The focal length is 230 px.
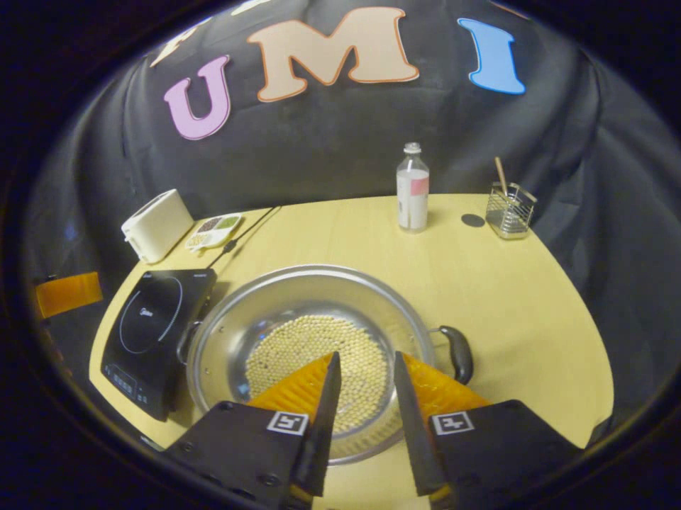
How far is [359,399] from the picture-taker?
21.4 cm

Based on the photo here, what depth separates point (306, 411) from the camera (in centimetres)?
7.4

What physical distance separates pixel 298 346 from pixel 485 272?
1.072ft

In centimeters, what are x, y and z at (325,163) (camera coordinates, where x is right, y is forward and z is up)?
(-4.4, 53.5, 26.3)

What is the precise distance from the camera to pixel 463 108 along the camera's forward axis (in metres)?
0.36

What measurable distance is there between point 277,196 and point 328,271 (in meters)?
0.44

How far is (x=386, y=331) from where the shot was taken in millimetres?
260

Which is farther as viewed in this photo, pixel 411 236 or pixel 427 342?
pixel 411 236

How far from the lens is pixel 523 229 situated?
1.146 ft

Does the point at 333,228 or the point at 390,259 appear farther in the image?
the point at 333,228

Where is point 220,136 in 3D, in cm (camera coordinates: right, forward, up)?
(-34.2, 48.4, 36.8)

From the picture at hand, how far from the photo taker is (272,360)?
276 millimetres

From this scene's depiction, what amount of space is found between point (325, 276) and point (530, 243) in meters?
0.42

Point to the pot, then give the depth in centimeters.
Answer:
(312, 347), 28.5 centimeters

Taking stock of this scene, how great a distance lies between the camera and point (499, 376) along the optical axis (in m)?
0.19

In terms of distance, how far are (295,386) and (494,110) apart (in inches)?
25.34

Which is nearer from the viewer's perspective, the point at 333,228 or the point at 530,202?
the point at 530,202

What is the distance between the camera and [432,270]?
14.00 inches
